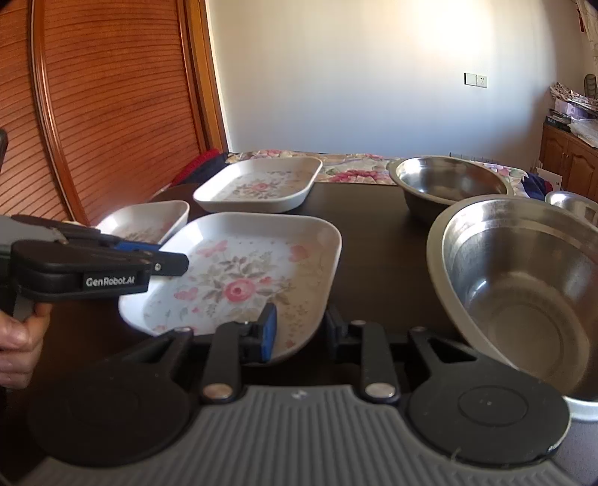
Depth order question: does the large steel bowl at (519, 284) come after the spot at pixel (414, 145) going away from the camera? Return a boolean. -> false
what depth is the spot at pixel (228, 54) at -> about 1.74 m
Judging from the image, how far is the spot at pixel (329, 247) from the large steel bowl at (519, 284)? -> about 0.15 m
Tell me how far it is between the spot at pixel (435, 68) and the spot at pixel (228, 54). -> about 1.54 m
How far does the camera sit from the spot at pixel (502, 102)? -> about 1.34 m
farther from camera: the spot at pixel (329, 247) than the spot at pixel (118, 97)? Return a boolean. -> false
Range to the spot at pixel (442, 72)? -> about 1.40 m
